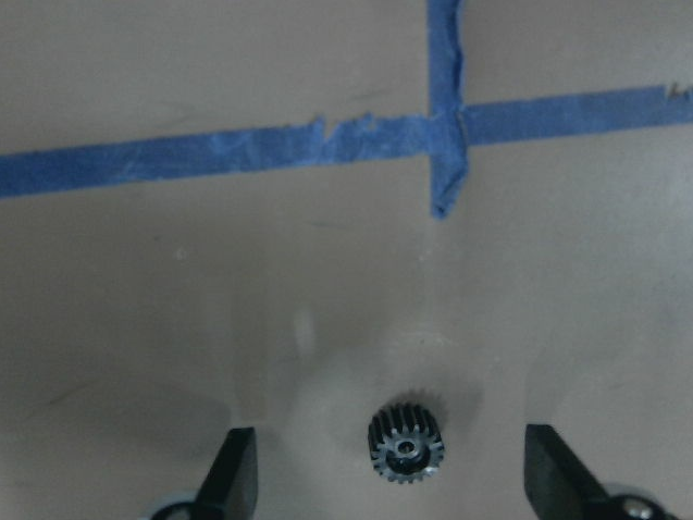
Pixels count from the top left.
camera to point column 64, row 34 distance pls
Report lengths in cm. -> 10.7 centimetres
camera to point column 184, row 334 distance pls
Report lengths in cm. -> 13.6 centimetres
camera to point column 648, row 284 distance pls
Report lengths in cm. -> 14.2 centimetres
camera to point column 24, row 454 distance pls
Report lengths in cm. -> 14.6 centimetres
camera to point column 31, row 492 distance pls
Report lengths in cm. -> 15.1 centimetres
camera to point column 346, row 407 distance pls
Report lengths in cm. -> 14.9 centimetres
